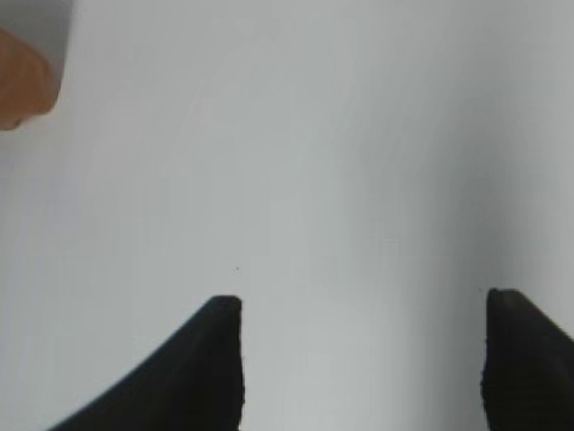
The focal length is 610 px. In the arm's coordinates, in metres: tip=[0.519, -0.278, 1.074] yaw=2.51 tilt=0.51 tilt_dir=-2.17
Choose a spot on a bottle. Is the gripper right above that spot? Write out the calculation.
Bottle: pixel (11, 87)
Where the gripper would land: (366, 289)
Error right in the picture: about -0.220 m
Error up in the picture: about 0.129 m
Picture right, in the arm's axes = (cos(yaw), sin(yaw)) = (cos(2.51), sin(2.51)) = (-0.807, 0.590)
Picture up, in the arm's axes = (-sin(yaw), cos(yaw)) = (-0.590, -0.807)
Move = error right * picture right + error up * picture up = -0.220 * (-0.807, 0.590) + 0.129 * (-0.590, -0.807) = (0.101, -0.234) m
Goal = tip + move = (0.519, -0.278) + (0.101, -0.234) = (0.620, -0.512) m
Length of the move = sqrt(0.101^2 + (-0.234)^2) = 0.255 m
Lined up (within 0.02 m)? 0.255 >= 0.02, so no
